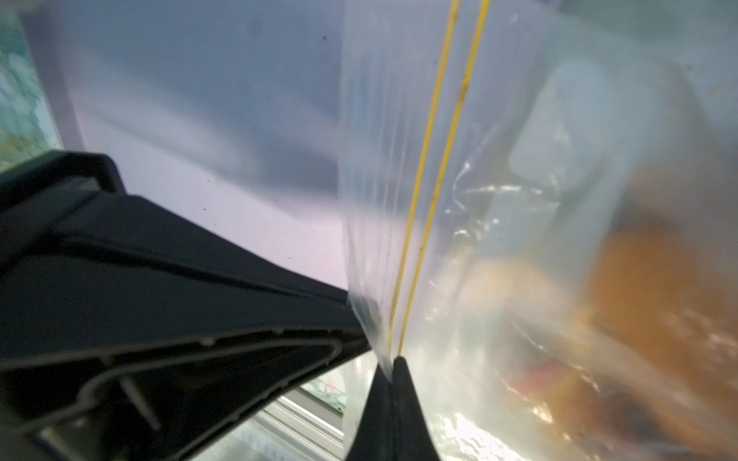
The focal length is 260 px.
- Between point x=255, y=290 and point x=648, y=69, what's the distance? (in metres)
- About 0.135 metres apart.
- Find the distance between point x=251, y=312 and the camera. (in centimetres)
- Roughly 6.3 centimetres.
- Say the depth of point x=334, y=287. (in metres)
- Maybe 0.088 metres.
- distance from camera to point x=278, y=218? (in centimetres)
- Close to 15.5 centimetres.
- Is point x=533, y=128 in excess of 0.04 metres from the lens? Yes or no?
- Yes
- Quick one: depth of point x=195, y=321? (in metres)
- Depth: 0.055 metres.
